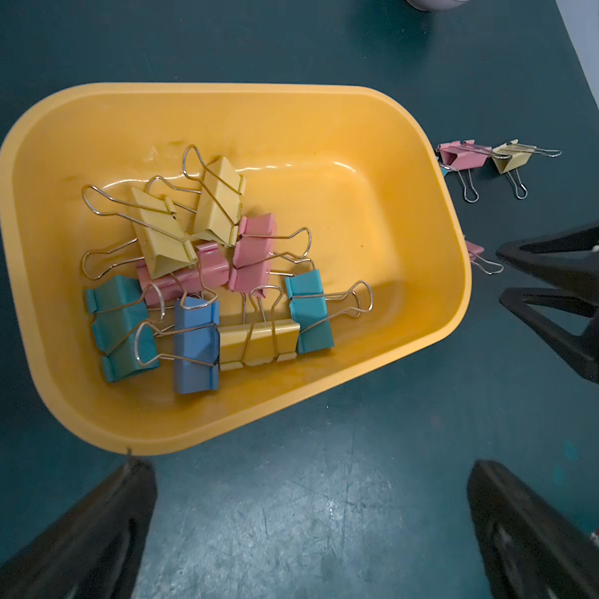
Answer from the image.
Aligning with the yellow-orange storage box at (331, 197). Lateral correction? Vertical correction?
right by 0.016 m, then up by 0.028 m
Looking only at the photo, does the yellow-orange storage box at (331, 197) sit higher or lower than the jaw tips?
higher
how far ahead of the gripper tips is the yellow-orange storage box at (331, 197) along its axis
0.211 m
